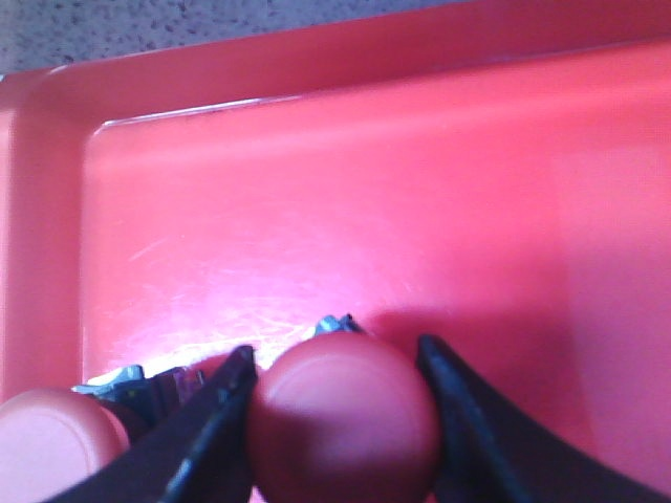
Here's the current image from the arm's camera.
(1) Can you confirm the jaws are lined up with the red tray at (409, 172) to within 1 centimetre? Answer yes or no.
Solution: No
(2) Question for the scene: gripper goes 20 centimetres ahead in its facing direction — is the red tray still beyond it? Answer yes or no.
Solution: No
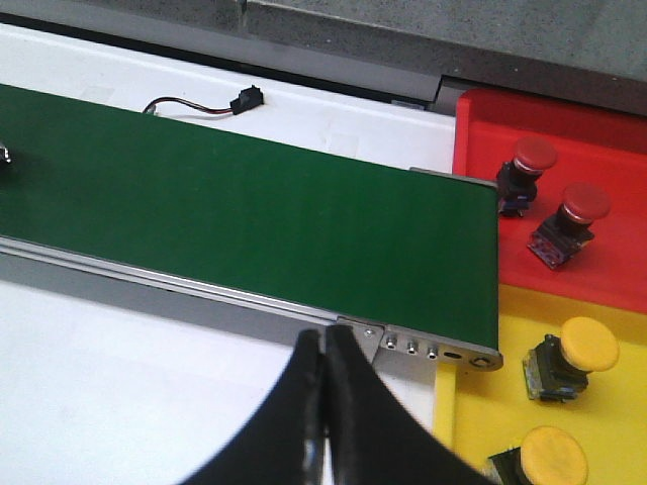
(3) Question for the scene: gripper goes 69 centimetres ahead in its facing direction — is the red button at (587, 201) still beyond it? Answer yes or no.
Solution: No
